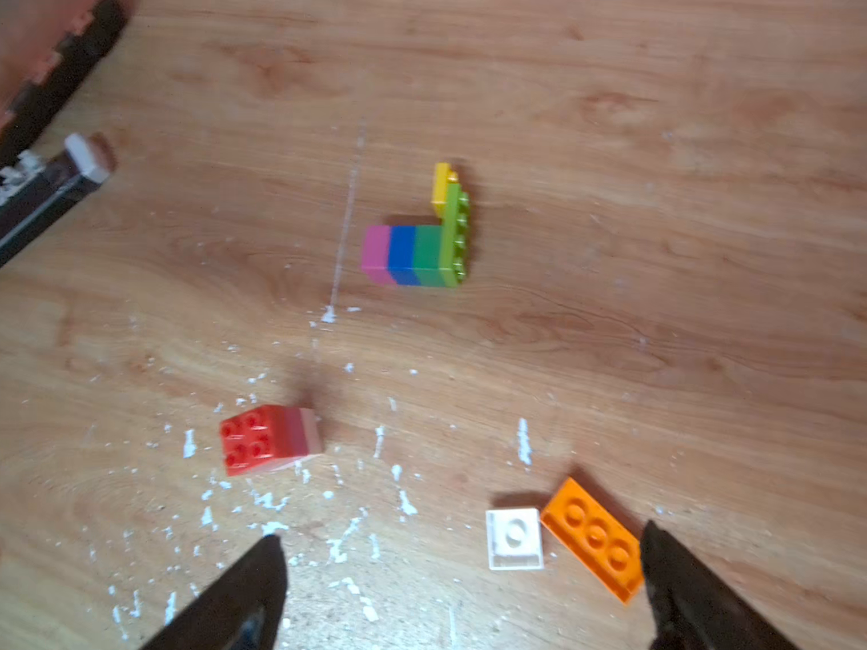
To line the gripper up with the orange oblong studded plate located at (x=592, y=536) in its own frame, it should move 7.7 centimetres to the right and 12.1 centimetres down.
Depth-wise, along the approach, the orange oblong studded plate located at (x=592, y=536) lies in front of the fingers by 9.7 centimetres.
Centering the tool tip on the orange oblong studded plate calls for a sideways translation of 7.7 centimetres to the right.
